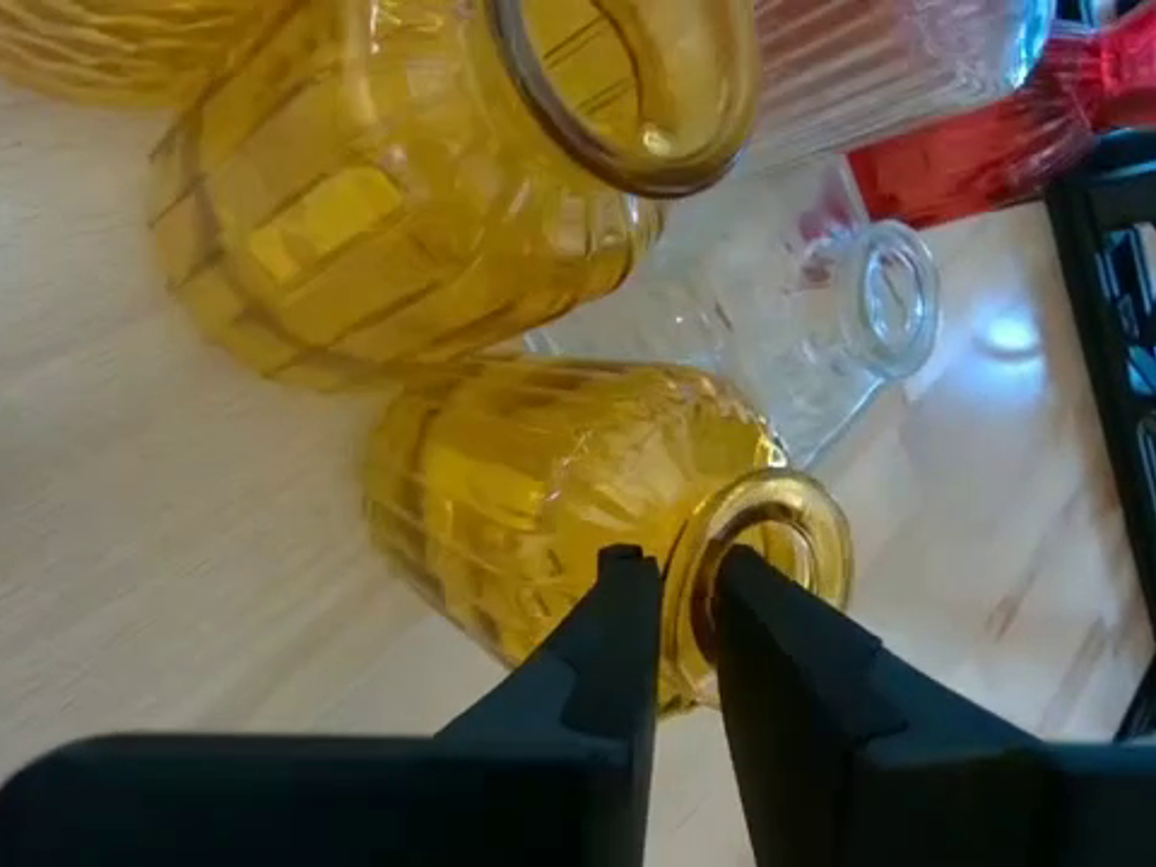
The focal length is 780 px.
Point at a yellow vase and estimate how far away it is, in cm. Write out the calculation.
Location: (543, 458)
Endpoints: (480, 639), (731, 388)
Size in pixels = sqrt((731 - 480)^2 + (639 - 388)^2) = 355 px
Physical size ≈ 5.9 cm
Distance from the camera = focal length * physical size / size in pixels = 780 * 5.9 / 355 = 13.0 cm
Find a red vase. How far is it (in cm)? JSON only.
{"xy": [1137, 73], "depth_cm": 18.9}
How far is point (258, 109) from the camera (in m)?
0.112
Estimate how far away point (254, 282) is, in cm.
12.8
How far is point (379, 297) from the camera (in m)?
0.116
